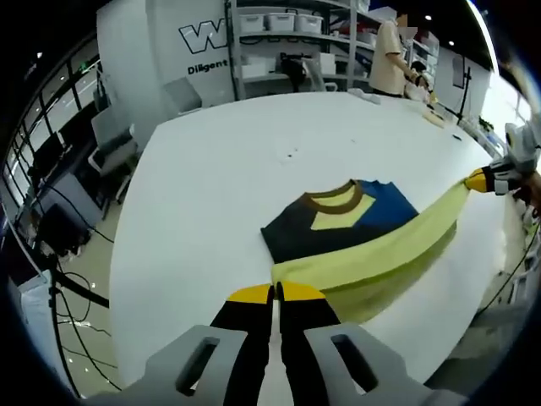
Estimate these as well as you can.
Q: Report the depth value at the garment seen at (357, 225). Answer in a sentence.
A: The z-distance from the camera to the garment seen at (357, 225) is 11.7 inches.
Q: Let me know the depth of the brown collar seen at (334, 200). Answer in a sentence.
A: The distance from the camera to the brown collar seen at (334, 200) is 13.4 inches.
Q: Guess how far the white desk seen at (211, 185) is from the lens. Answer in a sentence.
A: In camera coordinates, the white desk seen at (211, 185) has a depth of 15.3 inches.
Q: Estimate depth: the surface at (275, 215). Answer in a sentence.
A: The camera is separated from the surface at (275, 215) by 12.9 inches.
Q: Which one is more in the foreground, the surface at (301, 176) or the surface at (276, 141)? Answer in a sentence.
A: Looking at the surface at (301, 176) and the surface at (276, 141), what sits nearer the lens is the surface at (301, 176).
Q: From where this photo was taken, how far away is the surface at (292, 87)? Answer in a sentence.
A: In camera coordinates, the surface at (292, 87) has a depth of 82.1 inches.
